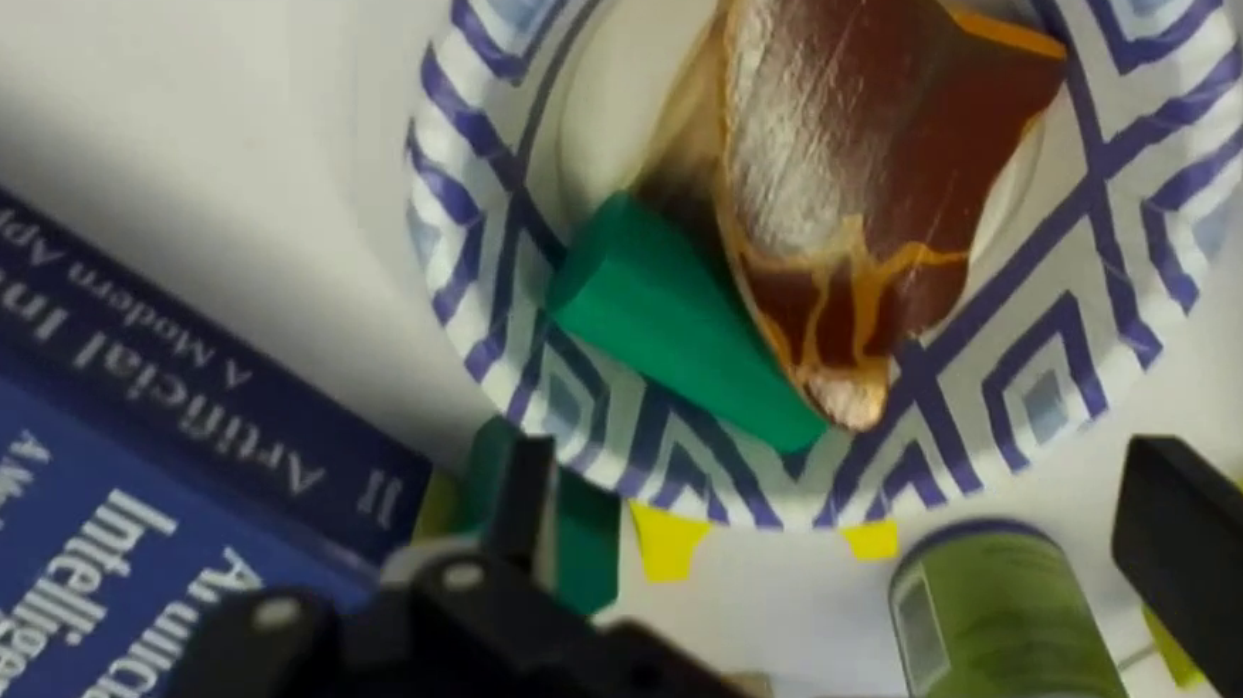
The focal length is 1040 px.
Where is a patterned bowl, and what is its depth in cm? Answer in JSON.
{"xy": [1093, 263], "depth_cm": 21.5}
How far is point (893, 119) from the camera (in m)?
0.202
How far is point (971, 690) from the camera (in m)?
0.242
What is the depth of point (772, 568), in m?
0.286
